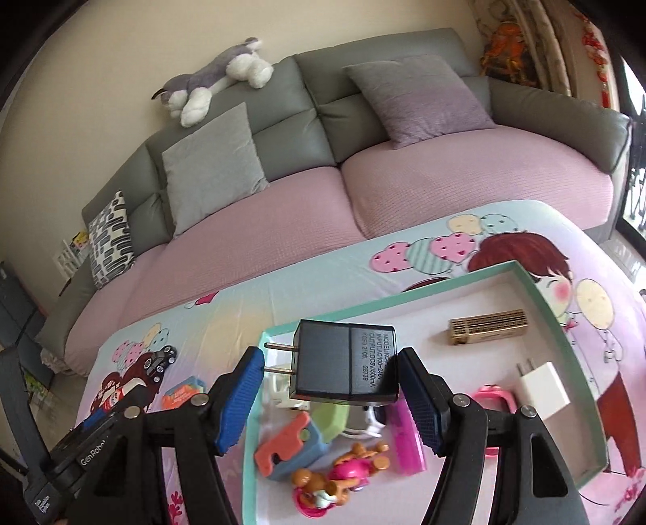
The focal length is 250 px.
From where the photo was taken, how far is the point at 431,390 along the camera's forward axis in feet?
0.254

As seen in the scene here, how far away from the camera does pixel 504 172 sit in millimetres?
384

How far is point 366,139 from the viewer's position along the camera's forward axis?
75.3 centimetres

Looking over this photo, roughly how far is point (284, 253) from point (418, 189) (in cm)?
28.6

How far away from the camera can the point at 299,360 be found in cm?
10.7

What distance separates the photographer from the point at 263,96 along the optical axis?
0.736 m

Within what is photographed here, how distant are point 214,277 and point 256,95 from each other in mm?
763

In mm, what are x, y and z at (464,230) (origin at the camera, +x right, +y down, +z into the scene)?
(193, -77, 307)

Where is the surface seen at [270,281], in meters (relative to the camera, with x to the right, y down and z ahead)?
(-0.090, -0.006, 0.384)

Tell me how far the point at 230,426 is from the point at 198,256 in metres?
0.608

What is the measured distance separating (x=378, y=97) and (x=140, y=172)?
3.622 ft

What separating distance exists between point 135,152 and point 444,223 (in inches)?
54.48

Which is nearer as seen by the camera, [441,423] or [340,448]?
[441,423]

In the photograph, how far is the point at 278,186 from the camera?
0.728m

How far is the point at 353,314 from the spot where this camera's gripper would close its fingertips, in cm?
12.7

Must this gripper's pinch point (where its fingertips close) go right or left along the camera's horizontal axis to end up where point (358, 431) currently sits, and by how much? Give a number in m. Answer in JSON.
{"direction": "right", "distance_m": 0.022}

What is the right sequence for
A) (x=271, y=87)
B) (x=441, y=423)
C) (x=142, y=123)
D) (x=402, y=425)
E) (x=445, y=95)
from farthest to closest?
1. (x=142, y=123)
2. (x=271, y=87)
3. (x=445, y=95)
4. (x=402, y=425)
5. (x=441, y=423)

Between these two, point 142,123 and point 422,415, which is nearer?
point 422,415

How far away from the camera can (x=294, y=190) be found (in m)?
0.667

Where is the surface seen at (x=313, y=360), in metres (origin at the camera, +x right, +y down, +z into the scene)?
(-0.007, 0.034, 0.108)

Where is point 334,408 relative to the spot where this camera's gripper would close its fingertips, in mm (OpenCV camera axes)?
(4, 60, 48)

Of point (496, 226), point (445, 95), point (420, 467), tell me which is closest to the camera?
point (420, 467)

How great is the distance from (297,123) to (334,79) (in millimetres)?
238

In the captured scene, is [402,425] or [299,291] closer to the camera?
[402,425]

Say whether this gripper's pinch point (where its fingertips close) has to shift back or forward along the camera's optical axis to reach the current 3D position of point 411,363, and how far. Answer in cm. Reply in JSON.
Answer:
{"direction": "back", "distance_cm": 3.3}

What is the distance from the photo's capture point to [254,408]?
8.32 inches

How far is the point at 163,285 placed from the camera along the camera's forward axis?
0.559 metres
